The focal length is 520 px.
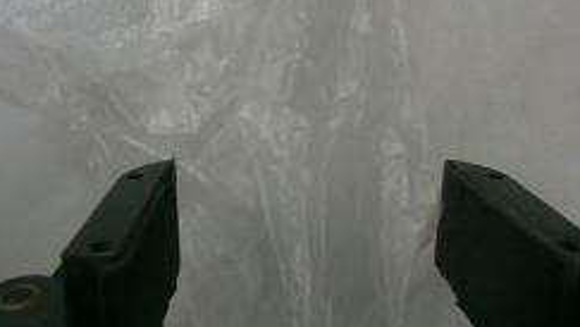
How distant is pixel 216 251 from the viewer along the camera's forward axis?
0.112 meters

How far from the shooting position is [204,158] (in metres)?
0.119

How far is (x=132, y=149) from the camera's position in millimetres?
123

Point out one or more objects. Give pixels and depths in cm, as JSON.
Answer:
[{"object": "bag", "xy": [299, 115], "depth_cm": 11.7}]

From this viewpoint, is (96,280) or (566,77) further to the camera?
(566,77)

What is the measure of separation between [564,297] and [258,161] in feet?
0.210

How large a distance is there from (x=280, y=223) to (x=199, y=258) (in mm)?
21

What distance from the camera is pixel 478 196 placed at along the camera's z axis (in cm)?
9.0

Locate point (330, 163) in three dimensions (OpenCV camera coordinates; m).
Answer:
(0.009, 0.000, 0.112)

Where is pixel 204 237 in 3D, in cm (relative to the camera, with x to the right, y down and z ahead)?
(-1.9, 1.6, 11.4)

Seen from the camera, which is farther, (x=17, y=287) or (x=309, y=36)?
(x=309, y=36)

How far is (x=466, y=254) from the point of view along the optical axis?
0.093 metres

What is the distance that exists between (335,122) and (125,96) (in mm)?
52

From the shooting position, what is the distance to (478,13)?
0.463 ft

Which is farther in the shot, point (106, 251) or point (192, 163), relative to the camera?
point (192, 163)

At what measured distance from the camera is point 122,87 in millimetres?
128

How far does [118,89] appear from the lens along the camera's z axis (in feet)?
0.419
